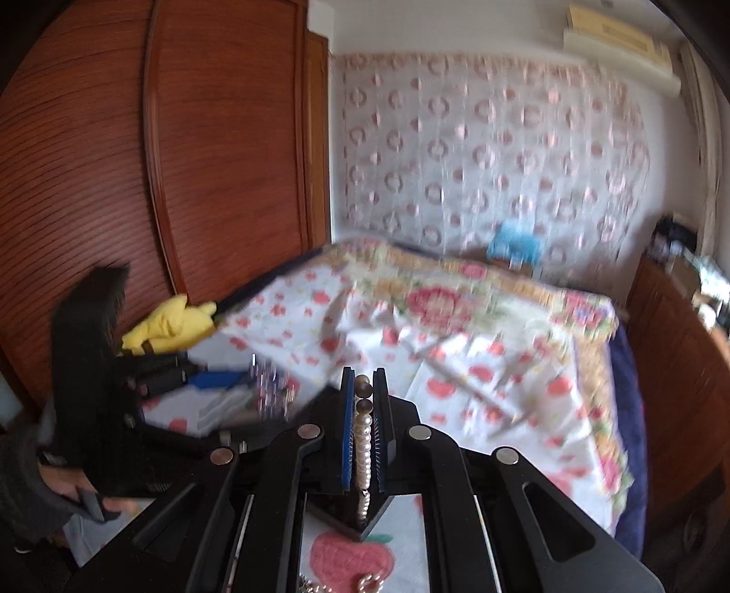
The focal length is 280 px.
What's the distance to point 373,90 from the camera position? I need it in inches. Maybe 63.4 inches.
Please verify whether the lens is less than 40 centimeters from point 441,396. No.
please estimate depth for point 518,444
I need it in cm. 49.6 centimeters from the camera.
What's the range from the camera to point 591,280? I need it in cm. About 146.2 centimeters.
